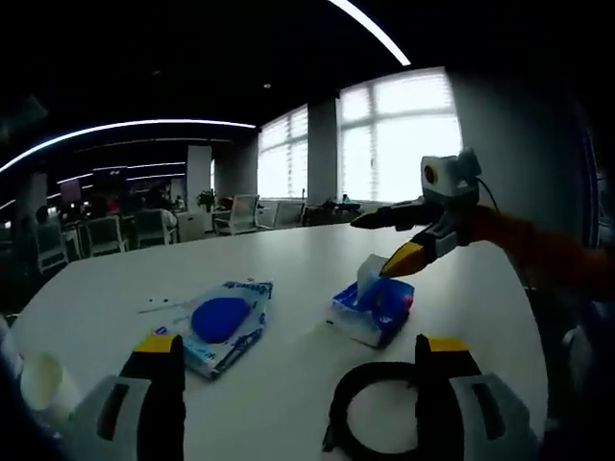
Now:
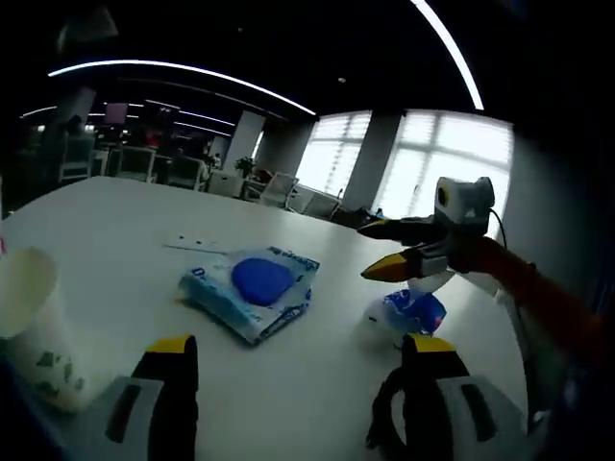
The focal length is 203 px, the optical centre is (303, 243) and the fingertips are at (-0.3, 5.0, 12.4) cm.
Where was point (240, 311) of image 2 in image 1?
[196, 354]
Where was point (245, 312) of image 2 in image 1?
[201, 354]
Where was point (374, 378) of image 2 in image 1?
[332, 380]
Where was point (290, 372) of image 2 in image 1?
[247, 393]
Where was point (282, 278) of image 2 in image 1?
[238, 309]
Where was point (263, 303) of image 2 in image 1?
[221, 340]
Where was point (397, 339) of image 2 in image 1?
[358, 334]
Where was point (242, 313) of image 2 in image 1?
[197, 356]
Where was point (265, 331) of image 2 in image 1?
[220, 365]
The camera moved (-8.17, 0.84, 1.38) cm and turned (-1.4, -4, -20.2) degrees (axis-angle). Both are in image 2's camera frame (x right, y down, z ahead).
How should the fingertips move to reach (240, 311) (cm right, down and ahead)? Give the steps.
Same point in image 1: (196, 354)
Lens distortion: too large to triangulate
Depth ~ 17.9 cm
Right of the camera ~ -6.0 cm
Down from the camera ~ 6.5 cm
From the fingertips = (right, down, depth) - fingertips = (-6.0, 6.5, 17.9) - (-0.3, 5.0, 12.4) = (-5.7, 1.5, 5.5) cm
Is that point where the fingertips would close? no
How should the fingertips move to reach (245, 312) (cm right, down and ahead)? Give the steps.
Same point in image 1: (201, 354)
Lens distortion: too large to triangulate
Depth ~ 18.0 cm
Right of the camera ~ -5.6 cm
Down from the camera ~ 6.6 cm
From the fingertips = (right, down, depth) - fingertips = (-5.6, 6.6, 18.0) - (-0.3, 5.0, 12.4) = (-5.3, 1.6, 5.6) cm
Is that point where the fingertips would close? no
